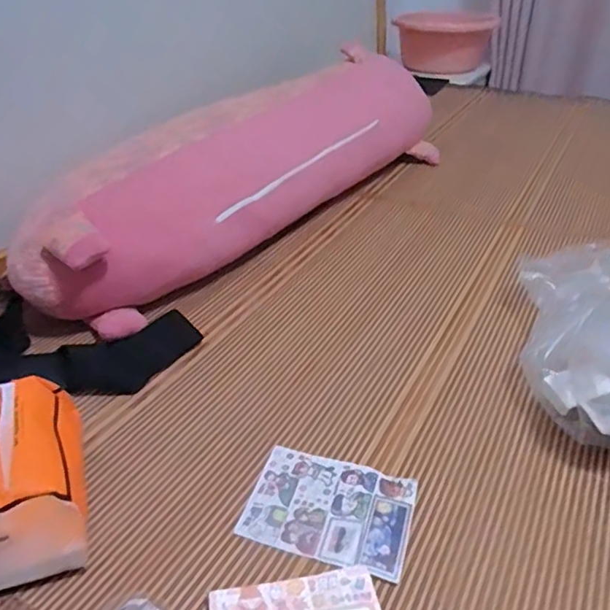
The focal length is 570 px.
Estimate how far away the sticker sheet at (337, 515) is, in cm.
48.6
